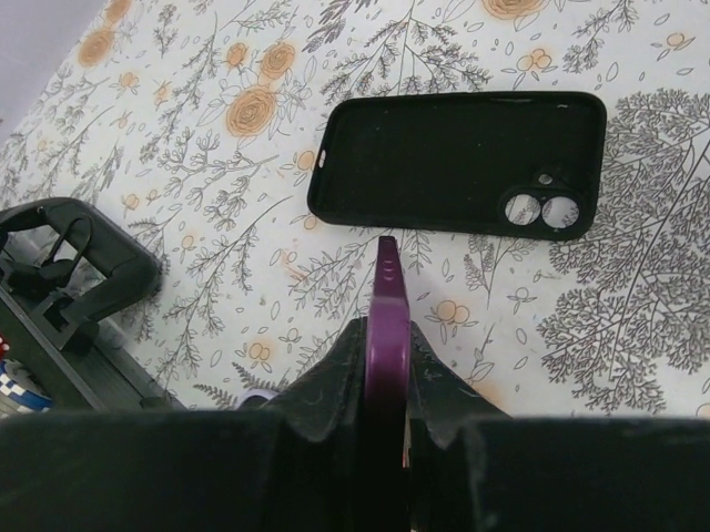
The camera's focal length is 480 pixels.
- Depth estimate for the black phone case @ (x=455, y=161), please.
- 9.7 inches
- Next: point (x=519, y=349) or point (x=322, y=198), which is closer to the camera?
- point (x=519, y=349)
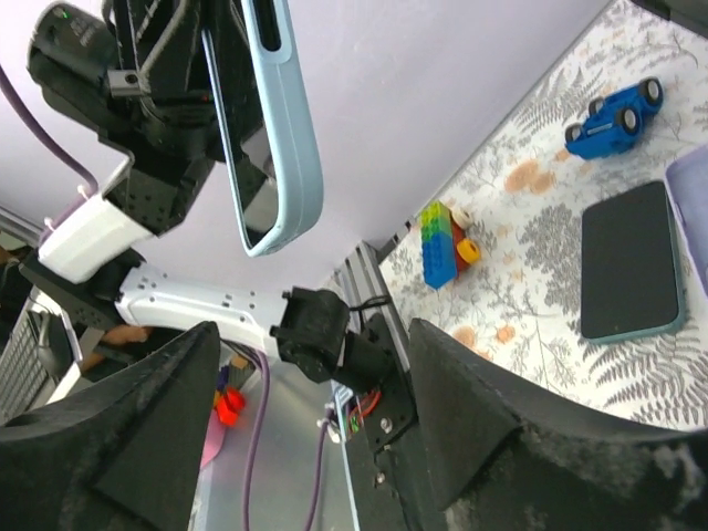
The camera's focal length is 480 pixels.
- Depth estimate for point (x=172, y=288), please.
- 20.6 inches
- Next: point (x=9, y=267) or point (x=686, y=371), which is closer to the camera?
- point (x=686, y=371)
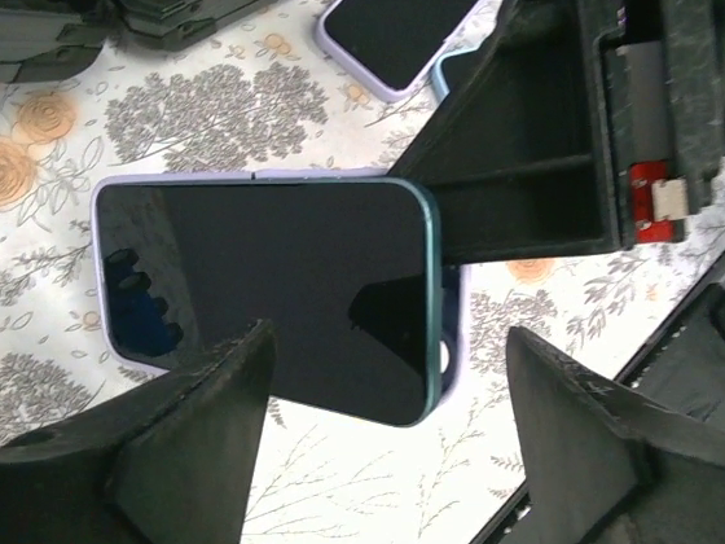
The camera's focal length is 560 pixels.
- Depth estimate for the phone @ (x=268, y=289), please.
- 6.8 inches
- Next: point (x=631, y=472) or point (x=474, y=18), which is closer to the camera?
- point (x=631, y=472)
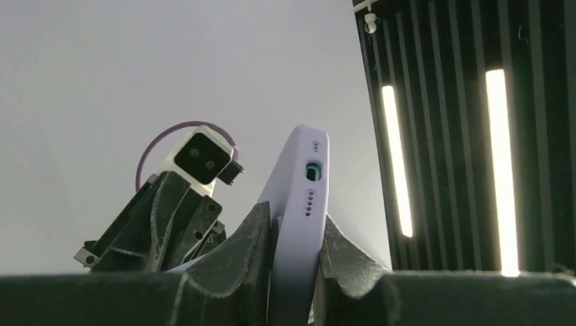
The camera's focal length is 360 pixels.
- Depth estimate for point (x=145, y=171), please.
- 31.3 inches
- Next: the lilac case @ (x=301, y=181) or point (x=432, y=83), which is closer to the camera?
- the lilac case @ (x=301, y=181)
